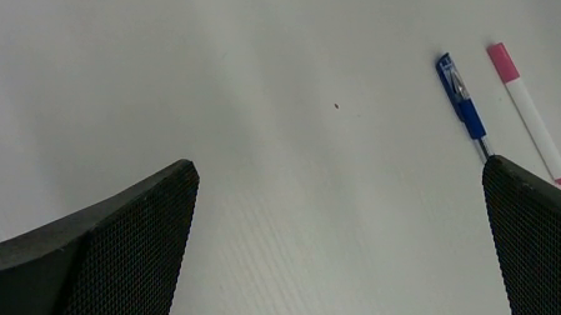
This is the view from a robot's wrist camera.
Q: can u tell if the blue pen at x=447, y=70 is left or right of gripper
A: right
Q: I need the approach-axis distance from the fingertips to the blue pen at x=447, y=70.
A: 16.4 centimeters
